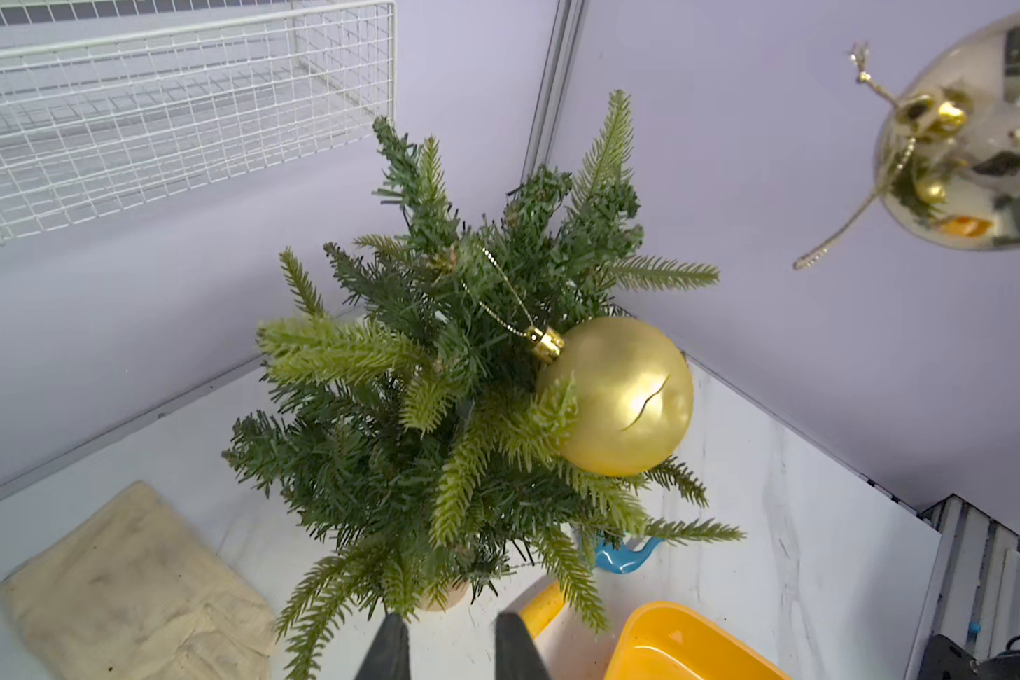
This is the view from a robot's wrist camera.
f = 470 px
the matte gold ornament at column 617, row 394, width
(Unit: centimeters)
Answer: Measured across, the matte gold ornament at column 617, row 394 comes to 4.3 cm.
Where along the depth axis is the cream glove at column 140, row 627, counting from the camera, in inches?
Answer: The camera sees the cream glove at column 140, row 627 at a depth of 15.9 in.
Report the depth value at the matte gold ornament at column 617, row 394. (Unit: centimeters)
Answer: The distance from the camera to the matte gold ornament at column 617, row 394 is 16.1 cm.
